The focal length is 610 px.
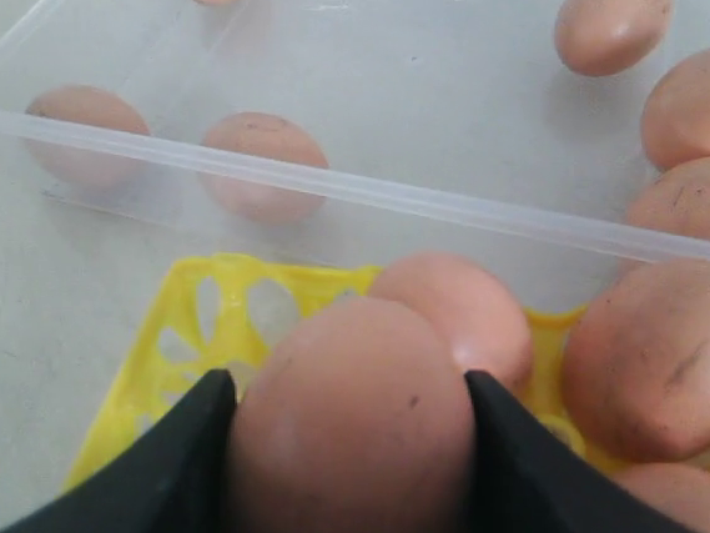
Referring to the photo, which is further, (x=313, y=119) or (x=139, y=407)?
(x=313, y=119)

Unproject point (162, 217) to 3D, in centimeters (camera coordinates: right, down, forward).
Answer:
(-8.4, -2.1, 27.0)

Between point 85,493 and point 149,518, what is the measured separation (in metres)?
0.01

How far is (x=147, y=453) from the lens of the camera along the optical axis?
0.09 meters

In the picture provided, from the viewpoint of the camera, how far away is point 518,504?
85 millimetres

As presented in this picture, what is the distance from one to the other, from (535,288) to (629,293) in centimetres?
5.7

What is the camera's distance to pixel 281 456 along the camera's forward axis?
0.09 meters

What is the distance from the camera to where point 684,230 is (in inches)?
7.27

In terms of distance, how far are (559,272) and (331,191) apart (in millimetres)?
76

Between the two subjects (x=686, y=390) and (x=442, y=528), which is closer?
(x=442, y=528)

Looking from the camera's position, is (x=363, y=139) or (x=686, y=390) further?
(x=363, y=139)

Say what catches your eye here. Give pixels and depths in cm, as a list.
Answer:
- held egg (459,311): 14.7 cm
- tray (180,352): 19.3 cm
- brown egg (351,440): 8.8 cm

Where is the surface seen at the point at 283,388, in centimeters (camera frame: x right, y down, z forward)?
(-1.1, 1.9, 9.5)

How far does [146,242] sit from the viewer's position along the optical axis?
10.53 inches

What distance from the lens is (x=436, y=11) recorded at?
341 mm

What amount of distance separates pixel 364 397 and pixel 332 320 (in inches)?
0.68

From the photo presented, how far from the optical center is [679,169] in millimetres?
200

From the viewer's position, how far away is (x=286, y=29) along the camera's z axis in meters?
0.35
